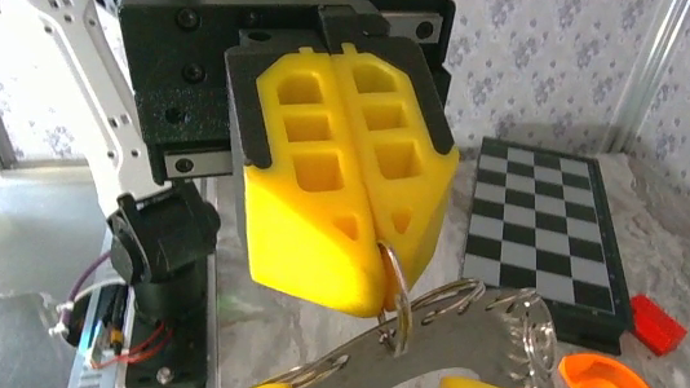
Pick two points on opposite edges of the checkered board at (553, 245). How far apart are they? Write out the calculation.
Real span: about 17.7 cm
Opposite edges: (470, 229), (619, 259)
Span in pixels = sqrt((619 - 470)^2 + (259 - 229)^2) = 152 px
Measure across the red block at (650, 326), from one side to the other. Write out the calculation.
Real span: about 3.9 cm
Opposite edges: (640, 339), (663, 311)
Span in pixels = sqrt((663 - 640)^2 + (339 - 311)^2) = 36 px
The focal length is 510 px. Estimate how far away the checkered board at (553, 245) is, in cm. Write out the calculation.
Distance = focal length * real span / span in pixels = 510 * 17.7 / 152 = 59.4 cm
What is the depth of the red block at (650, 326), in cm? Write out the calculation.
Distance = focal length * real span / span in pixels = 510 * 3.9 / 36 = 55.2 cm
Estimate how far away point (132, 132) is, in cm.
42.1
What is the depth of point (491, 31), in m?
0.763
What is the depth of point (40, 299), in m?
0.520
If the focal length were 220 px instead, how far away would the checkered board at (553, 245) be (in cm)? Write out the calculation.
Distance = focal length * real span / span in pixels = 220 * 17.7 / 152 = 25.6 cm
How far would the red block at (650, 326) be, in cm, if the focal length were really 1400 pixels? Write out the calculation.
Distance = focal length * real span / span in pixels = 1400 * 3.9 / 36 = 151.7 cm
